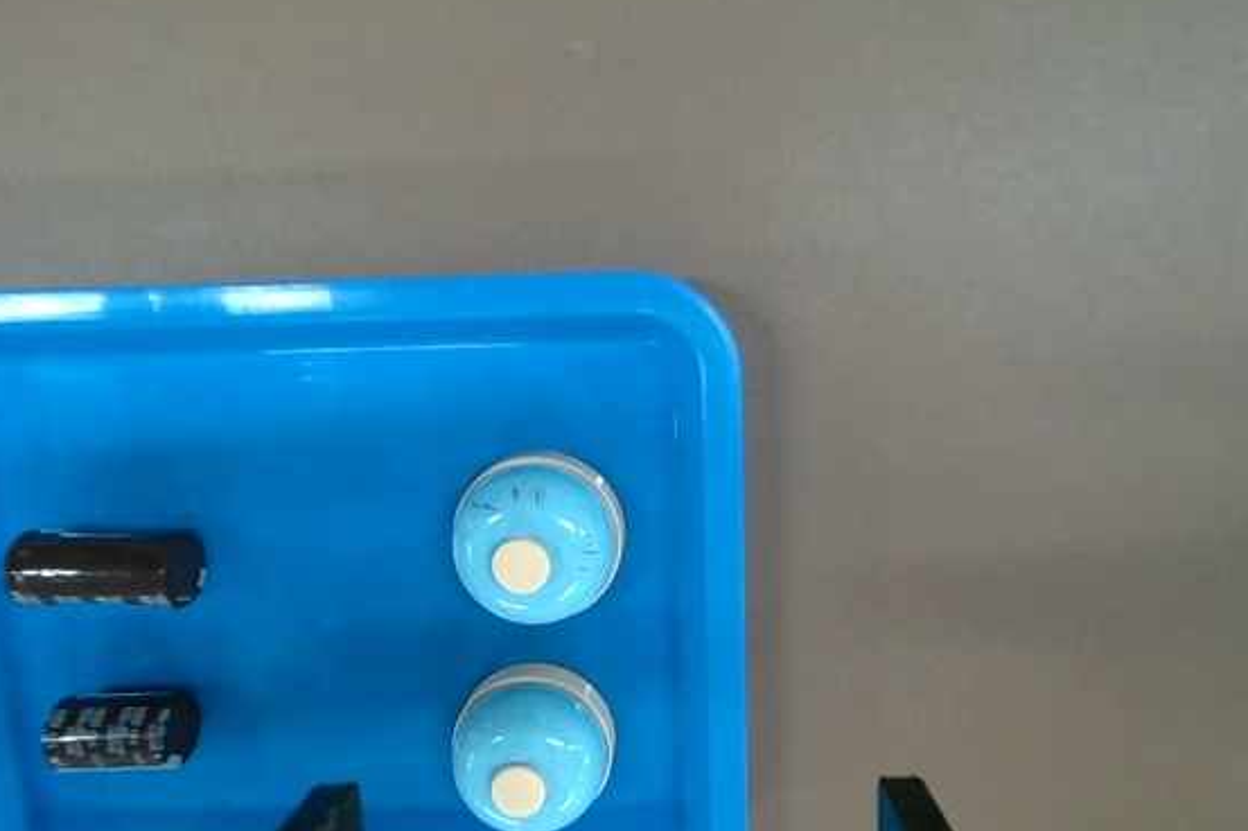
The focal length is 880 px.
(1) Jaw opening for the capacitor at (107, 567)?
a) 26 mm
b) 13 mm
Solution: a
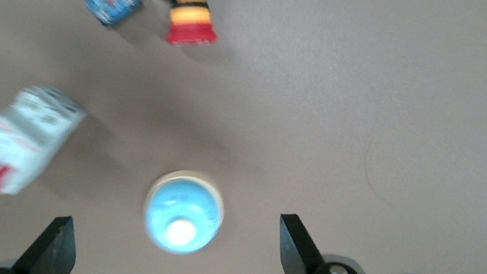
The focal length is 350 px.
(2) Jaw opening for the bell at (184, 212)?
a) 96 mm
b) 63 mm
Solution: b
